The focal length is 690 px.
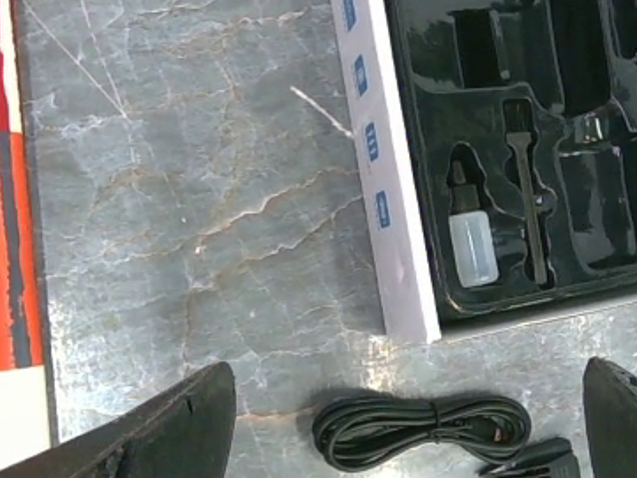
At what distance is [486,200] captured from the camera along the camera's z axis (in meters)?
0.293

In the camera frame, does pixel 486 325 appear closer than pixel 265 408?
Yes

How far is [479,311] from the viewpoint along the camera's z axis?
285 mm

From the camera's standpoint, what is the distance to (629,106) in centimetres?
31.4

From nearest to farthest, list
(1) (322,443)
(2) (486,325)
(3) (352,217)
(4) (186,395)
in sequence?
(4) (186,395), (2) (486,325), (1) (322,443), (3) (352,217)

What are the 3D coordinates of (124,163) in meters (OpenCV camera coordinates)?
(-0.082, -0.032, 0.314)

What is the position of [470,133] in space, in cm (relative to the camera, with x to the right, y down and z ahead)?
(6.5, -4.5, 29.2)

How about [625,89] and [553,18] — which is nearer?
[625,89]

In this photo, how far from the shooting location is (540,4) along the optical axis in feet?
1.135

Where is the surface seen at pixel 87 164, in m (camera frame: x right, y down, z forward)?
(-0.097, -0.031, 0.311)

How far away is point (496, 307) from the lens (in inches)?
11.29

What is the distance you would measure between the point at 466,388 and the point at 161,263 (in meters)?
0.158

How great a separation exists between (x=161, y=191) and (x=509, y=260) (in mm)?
155

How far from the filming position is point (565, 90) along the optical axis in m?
0.340

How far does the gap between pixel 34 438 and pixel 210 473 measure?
183 mm

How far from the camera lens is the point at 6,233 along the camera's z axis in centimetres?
28.4

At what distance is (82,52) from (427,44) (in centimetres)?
15.5

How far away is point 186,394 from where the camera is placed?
0.123 m

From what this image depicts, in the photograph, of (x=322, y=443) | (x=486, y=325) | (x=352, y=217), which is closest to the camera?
(x=486, y=325)

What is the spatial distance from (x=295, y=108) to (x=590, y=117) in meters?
0.139

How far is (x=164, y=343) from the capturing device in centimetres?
31.1

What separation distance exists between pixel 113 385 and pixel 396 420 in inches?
4.90

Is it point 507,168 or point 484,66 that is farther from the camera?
point 484,66
